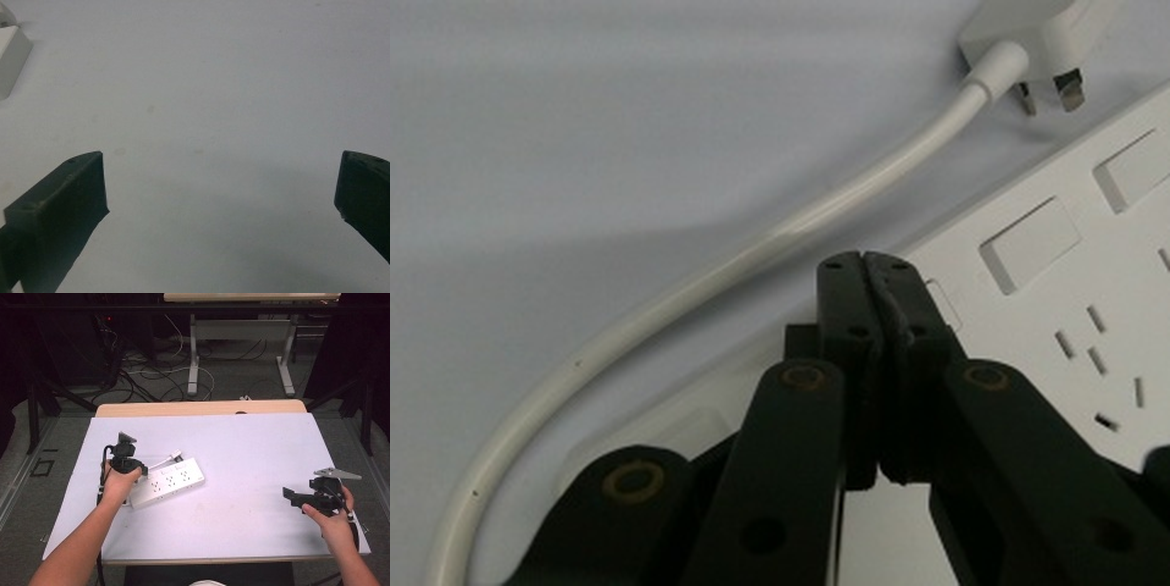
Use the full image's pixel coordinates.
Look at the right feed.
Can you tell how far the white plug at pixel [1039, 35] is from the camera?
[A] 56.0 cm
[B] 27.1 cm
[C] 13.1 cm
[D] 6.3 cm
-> C
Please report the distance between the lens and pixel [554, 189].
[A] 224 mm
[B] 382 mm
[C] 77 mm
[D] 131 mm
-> D
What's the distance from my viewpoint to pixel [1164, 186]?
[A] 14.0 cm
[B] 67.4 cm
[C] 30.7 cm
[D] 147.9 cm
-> A
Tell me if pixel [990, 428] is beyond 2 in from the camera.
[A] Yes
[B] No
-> A
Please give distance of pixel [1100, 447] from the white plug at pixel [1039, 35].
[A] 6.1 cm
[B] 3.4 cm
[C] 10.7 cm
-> C
